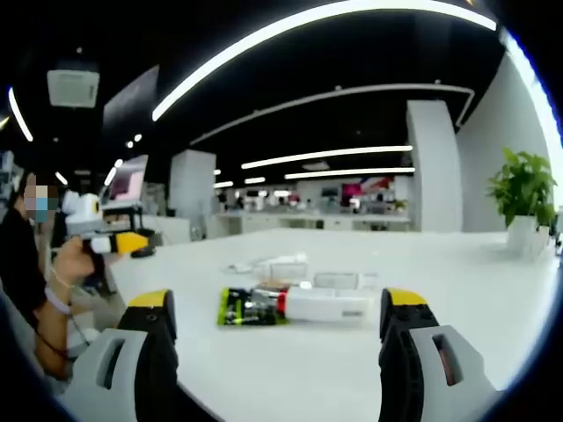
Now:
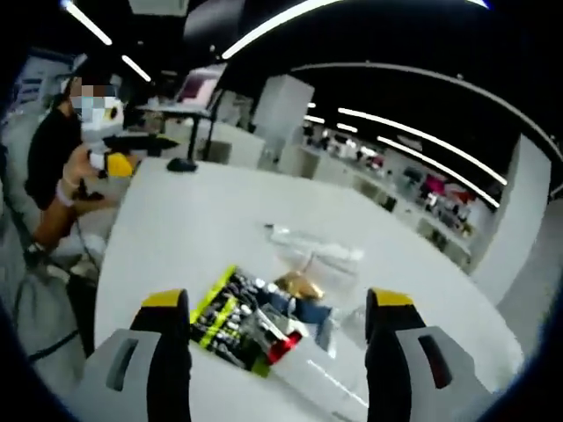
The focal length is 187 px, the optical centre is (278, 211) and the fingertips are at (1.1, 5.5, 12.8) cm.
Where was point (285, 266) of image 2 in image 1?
[256, 280]
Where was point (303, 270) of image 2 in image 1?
[269, 277]
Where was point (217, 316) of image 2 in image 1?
[235, 310]
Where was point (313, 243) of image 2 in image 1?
[267, 260]
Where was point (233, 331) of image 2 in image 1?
[251, 314]
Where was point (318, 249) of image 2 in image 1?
[272, 261]
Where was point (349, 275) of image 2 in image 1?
[300, 263]
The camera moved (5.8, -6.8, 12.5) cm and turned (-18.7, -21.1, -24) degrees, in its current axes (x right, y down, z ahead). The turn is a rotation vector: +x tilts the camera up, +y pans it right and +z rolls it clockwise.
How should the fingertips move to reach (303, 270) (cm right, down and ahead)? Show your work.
In image 1: (269, 277)
Lens distortion: small
With the camera's turn undone = (269, 277) rotated by (18.7, 21.1, 24) degrees = (324, 221)
Shift in y = 221 - 270 = -49 px
Pixels from centre = 221 - 211 = 10 px
Depth = (focal length × move down - pixels from centre × move ahead) / shift = (187 × (-6.8) - 10 × 12.5) / (-49) = (-1271.6 - 125) / (-49) = -1396.6 / (-49) = 28.5 cm
Right of the camera ≈ 3.8 cm
Down from the camera ≈ 9.4 cm
From the fingertips = (right, down, depth) - fingertips = (3.8, 9.4, 28.5) - (1.1, 5.5, 12.8) = (2.7, 3.9, 15.7) cm
Between the fingers? no
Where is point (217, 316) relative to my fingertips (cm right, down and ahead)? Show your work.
In image 1: (235, 310)
Lens distortion: too large to triangulate
Depth ≈ 16.3 cm
Right of the camera ≈ -6.3 cm
Down from the camera ≈ 10.8 cm
From the fingertips = (right, down, depth) - fingertips = (-6.3, 10.8, 16.3) - (1.1, 5.5, 12.8) = (-7.4, 5.3, 3.5) cm
Between the fingers? no
